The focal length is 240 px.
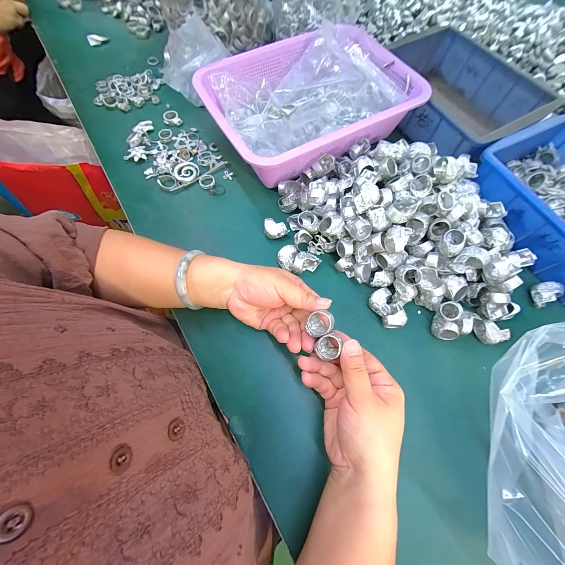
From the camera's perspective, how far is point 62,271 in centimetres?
21.9

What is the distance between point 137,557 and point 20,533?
5.7 centimetres

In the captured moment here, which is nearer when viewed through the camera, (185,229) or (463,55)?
(185,229)

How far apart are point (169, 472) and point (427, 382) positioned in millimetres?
271

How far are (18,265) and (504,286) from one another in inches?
18.53

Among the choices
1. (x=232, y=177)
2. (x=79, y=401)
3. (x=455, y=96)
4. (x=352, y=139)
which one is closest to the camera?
(x=79, y=401)

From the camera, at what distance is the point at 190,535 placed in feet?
0.486

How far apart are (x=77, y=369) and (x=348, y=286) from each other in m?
0.281

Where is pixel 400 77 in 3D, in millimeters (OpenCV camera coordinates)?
(183, -317, 376)

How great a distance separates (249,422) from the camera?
0.865ft

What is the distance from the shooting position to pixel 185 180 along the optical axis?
0.378 metres

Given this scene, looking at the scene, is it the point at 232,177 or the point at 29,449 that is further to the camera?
the point at 232,177

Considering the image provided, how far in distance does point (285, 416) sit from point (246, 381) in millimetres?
57

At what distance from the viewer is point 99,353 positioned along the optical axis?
0.557 ft

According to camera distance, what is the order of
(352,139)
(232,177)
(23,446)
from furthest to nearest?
1. (232,177)
2. (352,139)
3. (23,446)

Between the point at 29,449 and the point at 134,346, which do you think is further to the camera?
the point at 134,346

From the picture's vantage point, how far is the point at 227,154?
40.3 cm

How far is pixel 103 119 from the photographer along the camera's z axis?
436 millimetres

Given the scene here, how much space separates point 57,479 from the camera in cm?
12.7

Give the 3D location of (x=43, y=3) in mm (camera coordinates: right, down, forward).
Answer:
(-549, -641, 558)

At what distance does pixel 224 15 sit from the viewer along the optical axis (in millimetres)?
397

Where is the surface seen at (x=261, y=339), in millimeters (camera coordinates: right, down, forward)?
(-26, 70, 296)

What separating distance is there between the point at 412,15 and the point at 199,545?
0.918 meters
